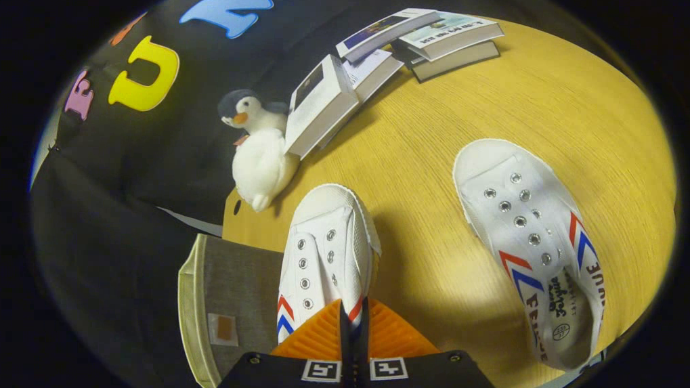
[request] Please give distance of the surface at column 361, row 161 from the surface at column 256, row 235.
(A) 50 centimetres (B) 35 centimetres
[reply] (B)
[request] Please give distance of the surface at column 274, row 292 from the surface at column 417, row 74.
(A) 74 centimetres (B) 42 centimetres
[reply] (B)
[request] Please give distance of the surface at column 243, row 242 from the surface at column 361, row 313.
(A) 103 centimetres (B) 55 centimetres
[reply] (B)
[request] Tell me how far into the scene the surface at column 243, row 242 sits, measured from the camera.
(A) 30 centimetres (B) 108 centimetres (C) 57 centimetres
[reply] (C)
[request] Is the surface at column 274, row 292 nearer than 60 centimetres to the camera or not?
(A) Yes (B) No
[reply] (A)
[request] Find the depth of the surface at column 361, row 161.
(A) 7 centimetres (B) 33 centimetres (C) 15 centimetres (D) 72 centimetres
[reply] (B)
